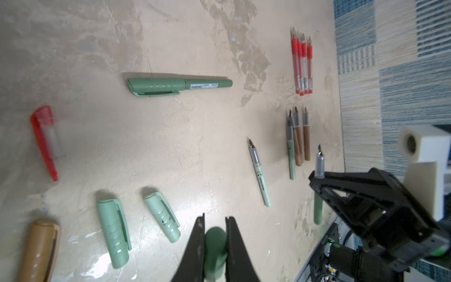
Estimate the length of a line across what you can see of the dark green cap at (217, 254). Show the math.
Actual span: about 1.0 cm
Edge pixels: (204, 254), (227, 254)
Apparent span = 227 - 204 = 23 px
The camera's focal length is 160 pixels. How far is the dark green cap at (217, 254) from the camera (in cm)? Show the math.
Distance from the camera = focal length * actual span / apparent span = 160 * 1.0 / 23 = 7.0 cm
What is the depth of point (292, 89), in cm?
36.1
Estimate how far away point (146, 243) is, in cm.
16.2
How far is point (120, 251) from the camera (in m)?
0.139
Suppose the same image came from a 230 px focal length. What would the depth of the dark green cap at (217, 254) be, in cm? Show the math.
Distance from the camera = focal length * actual span / apparent span = 230 * 1.0 / 23 = 10.0 cm
